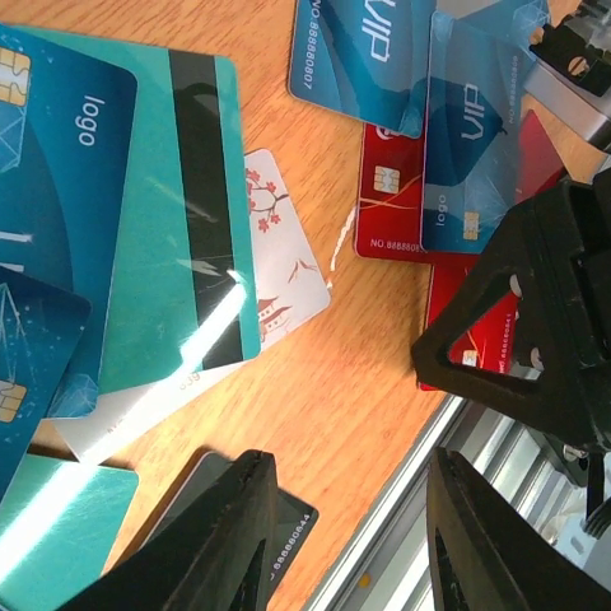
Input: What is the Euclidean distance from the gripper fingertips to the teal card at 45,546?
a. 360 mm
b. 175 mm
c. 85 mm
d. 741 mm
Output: c
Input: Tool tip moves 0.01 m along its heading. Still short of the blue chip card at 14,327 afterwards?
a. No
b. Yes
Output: b
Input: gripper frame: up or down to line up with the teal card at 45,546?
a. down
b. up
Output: a
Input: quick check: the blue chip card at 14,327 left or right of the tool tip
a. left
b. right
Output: a
